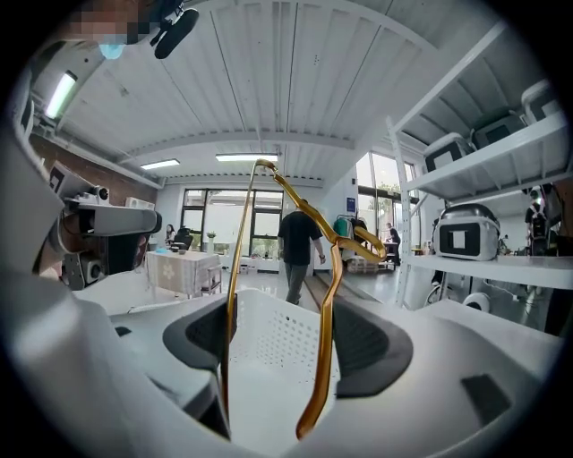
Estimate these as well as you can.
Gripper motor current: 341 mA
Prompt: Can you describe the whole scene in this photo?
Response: A wide-angle camera looks into a bright room with a white ceiling, large windows and shelves on the right. A gold hanger is in front of the camera near a white basket with small holes. A person is walking further back in the room, and a table covered with a cloth stands to the left.

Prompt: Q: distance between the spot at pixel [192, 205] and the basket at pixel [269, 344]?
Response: around 4.96 m

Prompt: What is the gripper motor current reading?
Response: 341 mA.

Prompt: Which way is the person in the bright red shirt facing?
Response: The shirt is black, and they face away.

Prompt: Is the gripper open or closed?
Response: Open.

